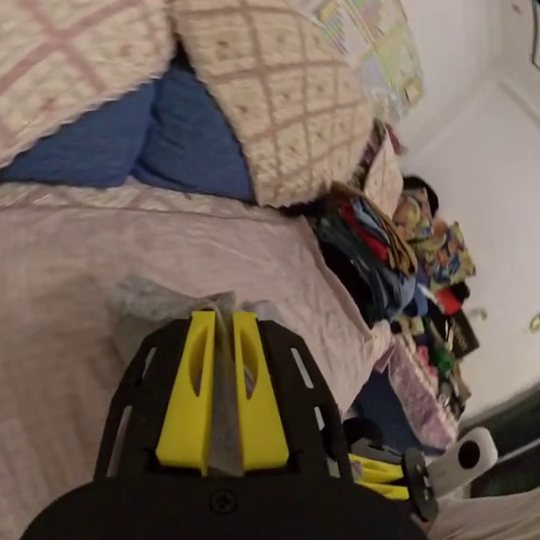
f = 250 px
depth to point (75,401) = 201 millimetres
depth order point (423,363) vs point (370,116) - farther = Point (423,363)
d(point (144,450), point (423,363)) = 1606 millimetres
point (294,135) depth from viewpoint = 741 millimetres
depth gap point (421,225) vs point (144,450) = 2060 millimetres
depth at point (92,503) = 28 millimetres
